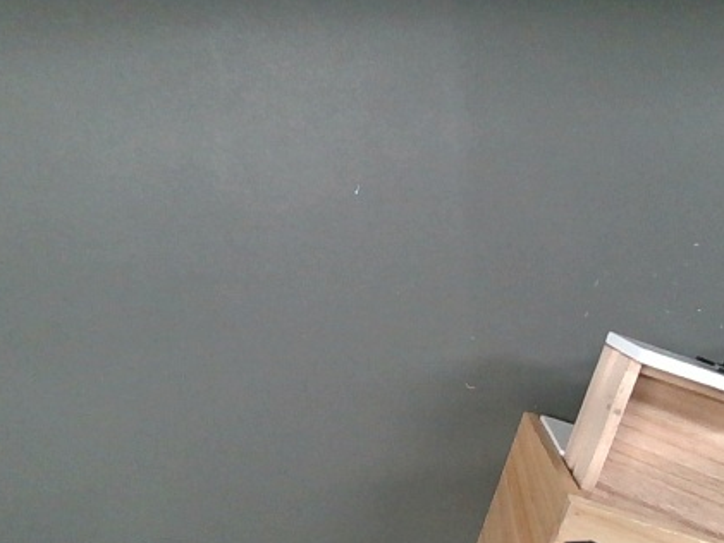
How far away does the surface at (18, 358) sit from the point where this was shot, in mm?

About 648 millimeters.

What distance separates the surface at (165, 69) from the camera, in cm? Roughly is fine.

About 62 centimeters.

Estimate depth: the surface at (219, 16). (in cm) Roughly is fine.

About 61 centimeters.

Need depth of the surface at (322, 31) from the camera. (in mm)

About 600 millimeters.

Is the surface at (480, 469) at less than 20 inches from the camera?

No.

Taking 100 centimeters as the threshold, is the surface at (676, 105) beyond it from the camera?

No.

